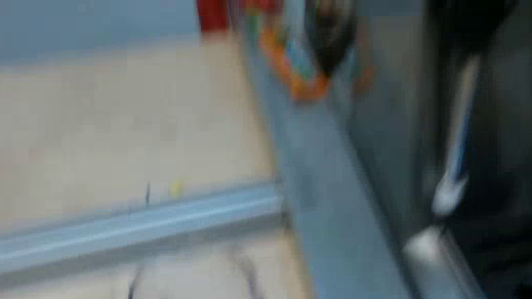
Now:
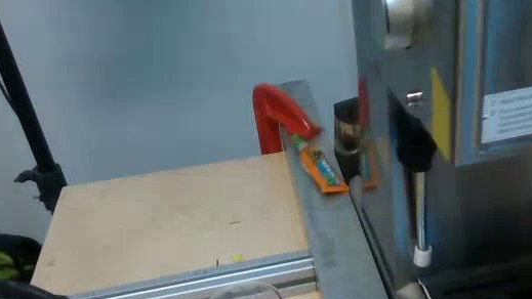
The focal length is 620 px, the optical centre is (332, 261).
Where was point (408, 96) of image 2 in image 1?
out of view
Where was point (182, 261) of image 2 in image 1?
[99, 188]
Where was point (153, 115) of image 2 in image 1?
out of view
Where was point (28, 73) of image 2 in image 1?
out of view
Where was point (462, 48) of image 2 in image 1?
out of view
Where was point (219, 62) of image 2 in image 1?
out of view
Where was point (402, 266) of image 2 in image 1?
[416, 210]
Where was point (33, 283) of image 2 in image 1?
out of view
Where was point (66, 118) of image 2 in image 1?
out of view
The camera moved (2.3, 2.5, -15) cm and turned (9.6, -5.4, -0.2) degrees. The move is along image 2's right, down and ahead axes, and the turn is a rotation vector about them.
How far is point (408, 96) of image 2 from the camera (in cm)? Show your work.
In image 1: out of view, so can't triangulate
Depth by eye ~ 35.5 cm
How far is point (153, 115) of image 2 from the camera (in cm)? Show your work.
In image 1: out of view, so can't triangulate
Depth by eye ~ 122.7 cm
